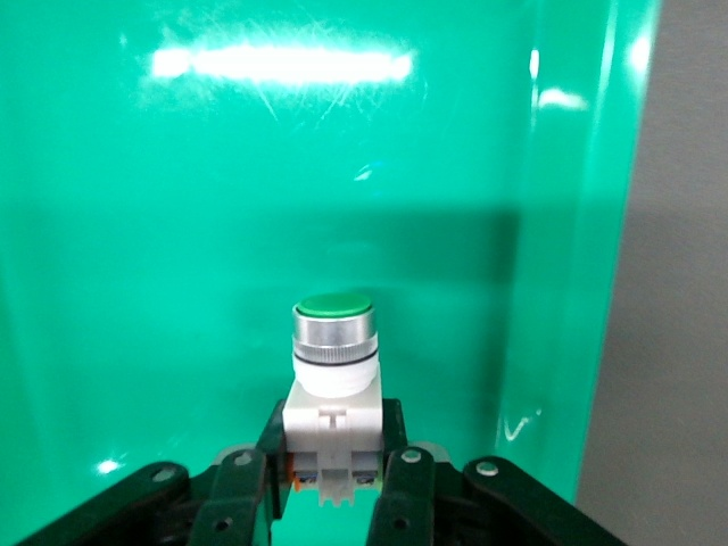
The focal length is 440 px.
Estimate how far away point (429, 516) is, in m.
0.088
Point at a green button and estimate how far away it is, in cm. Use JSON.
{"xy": [327, 306], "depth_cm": 14.4}
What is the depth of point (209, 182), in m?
0.172
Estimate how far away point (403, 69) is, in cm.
15.7
